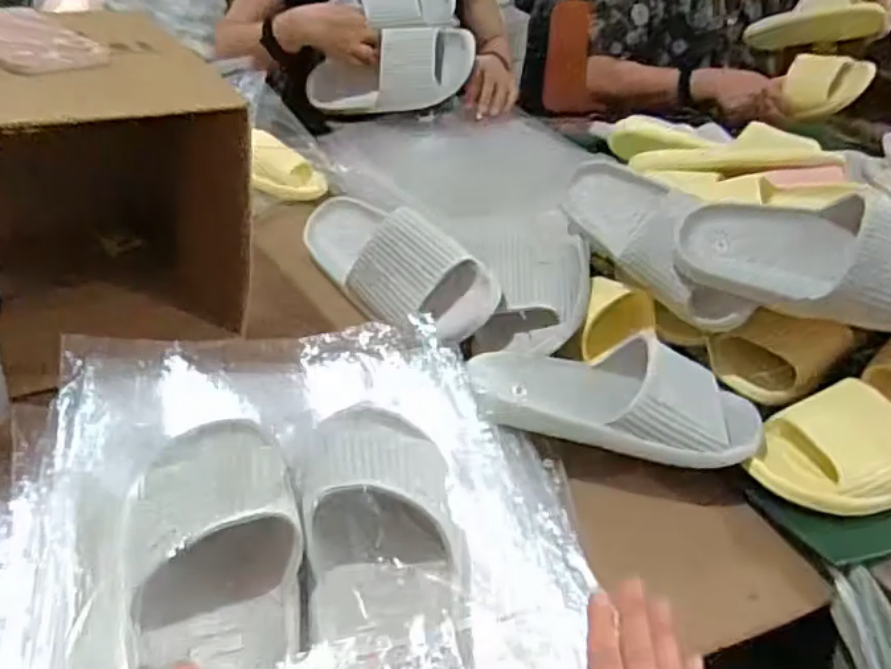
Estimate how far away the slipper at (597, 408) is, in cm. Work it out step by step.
Edges: (470, 359), (763, 432)
Physical span across the view ≈ 26.6 cm
Span in the image = sqrt((763 - 470)^2 + (432 - 359)^2) = 302 px
Focal length ≈ 760 px
Distance = focal length * physical span / span in the image = 760 * 26.6 / 302 = 66.9 cm
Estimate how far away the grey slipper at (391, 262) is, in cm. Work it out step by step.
Edges: (316, 208), (482, 327)
Physical span across the view ≈ 22.4 cm
Span in the image = sqrt((482 - 316)^2 + (327 - 208)^2) = 204 px
Distance = focal length * physical span / span in the image = 760 * 22.4 / 204 = 83.5 cm
